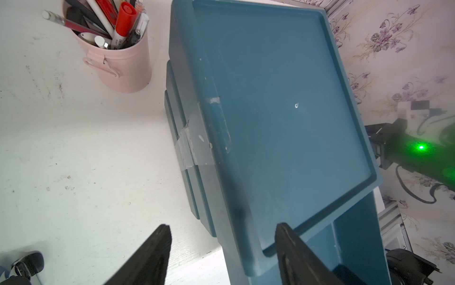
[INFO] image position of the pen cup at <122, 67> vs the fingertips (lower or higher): Higher.
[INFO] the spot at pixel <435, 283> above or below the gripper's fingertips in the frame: Below.
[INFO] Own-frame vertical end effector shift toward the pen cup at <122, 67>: Up.
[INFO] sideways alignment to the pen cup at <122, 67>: 0.151 m to the left.
